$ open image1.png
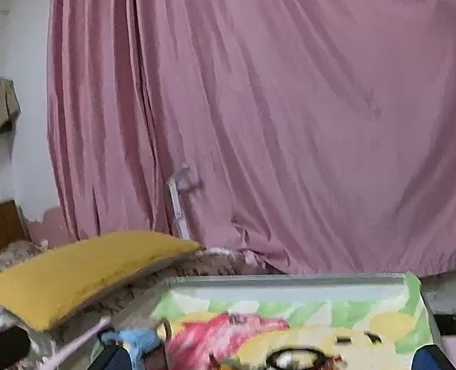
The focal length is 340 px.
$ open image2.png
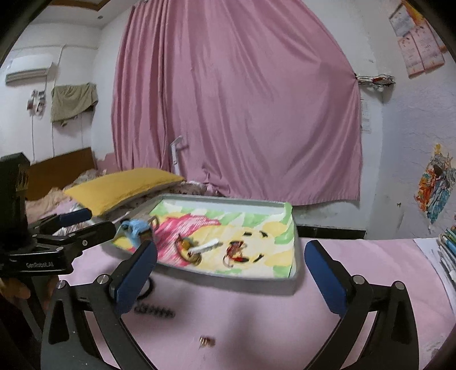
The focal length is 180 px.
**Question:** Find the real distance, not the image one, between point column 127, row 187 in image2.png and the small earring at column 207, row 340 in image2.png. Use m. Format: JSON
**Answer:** {"result_m": 0.72}

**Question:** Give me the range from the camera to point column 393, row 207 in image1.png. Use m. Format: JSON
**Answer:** {"result_m": 1.20}

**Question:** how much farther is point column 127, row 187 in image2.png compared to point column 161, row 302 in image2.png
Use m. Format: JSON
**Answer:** {"result_m": 0.50}

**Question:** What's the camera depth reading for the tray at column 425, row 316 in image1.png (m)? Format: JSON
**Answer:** {"result_m": 0.26}

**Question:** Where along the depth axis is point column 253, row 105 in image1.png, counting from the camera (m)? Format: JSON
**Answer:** {"result_m": 1.43}

